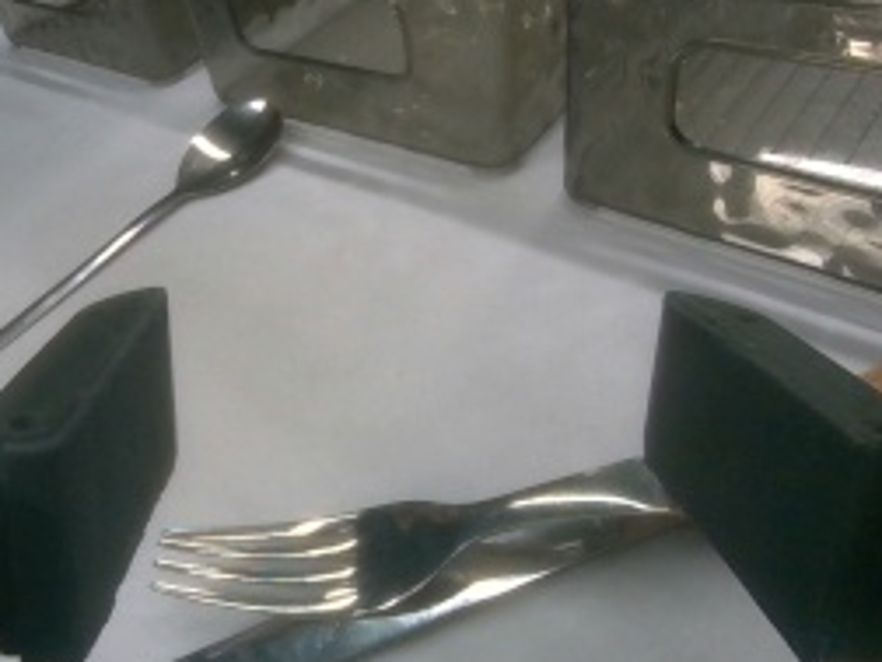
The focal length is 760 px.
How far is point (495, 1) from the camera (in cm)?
22.3
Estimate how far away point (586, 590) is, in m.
0.156
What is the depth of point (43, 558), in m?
0.068
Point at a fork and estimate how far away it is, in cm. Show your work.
Position in the image: (341, 562)
Opposite edges: (410, 500), (423, 587)
Size in the image = √((423 − 410)² + (587 − 500)²) = 88 px
Actual size ≈ 1.8 cm
Distance from the camera = focal length × actual size ÷ size in the image = 760 × 1.8 ÷ 88 = 15.5 cm
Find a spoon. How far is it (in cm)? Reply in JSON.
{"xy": [232, 145], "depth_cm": 29.2}
